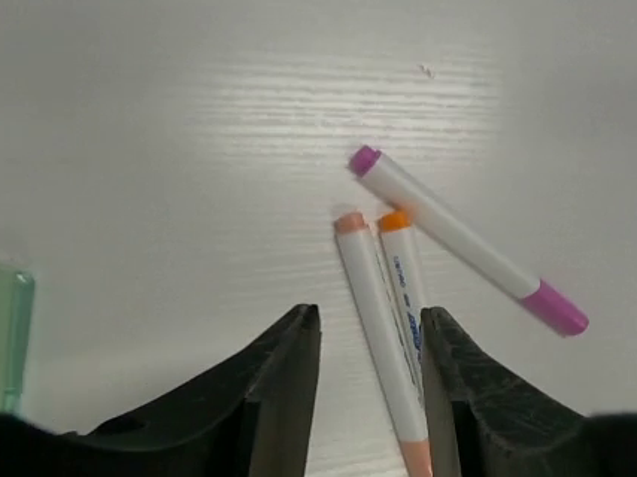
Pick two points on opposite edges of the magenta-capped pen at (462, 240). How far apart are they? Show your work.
Real size ≈ 12.2 cm
Opposite edges: (354, 154), (579, 333)
Size in pixels = √((579 − 354)² + (333 − 154)²) = 288 px
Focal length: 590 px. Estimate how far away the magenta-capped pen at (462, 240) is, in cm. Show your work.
Depth = focal length × real size ÷ size in pixels = 590 × 12.2 ÷ 288 = 25.0 cm
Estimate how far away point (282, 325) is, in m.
0.13
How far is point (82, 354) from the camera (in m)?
0.20
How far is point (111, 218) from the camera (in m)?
0.20
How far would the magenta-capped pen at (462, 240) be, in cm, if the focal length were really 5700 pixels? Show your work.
Depth = focal length × real size ÷ size in pixels = 5700 × 12.2 ÷ 288 = 241.5 cm
